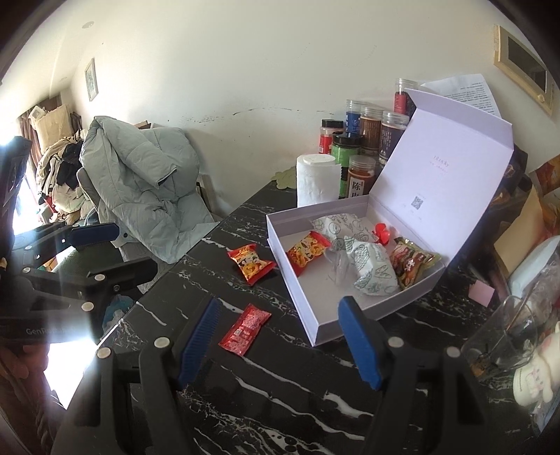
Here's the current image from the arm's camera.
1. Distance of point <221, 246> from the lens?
16.2 inches
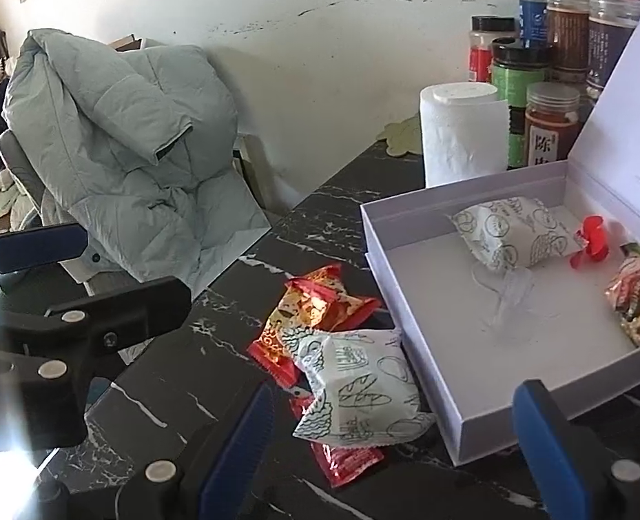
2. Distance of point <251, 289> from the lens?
16.1 inches
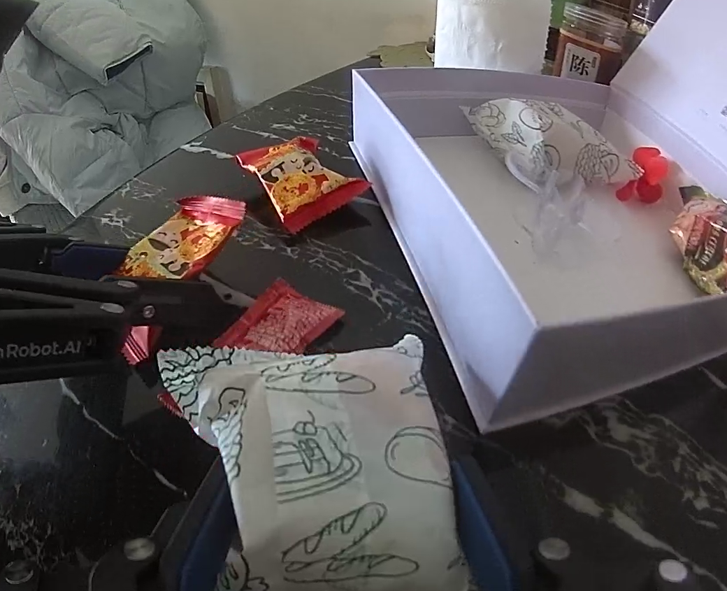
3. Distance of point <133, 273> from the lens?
6.7 inches
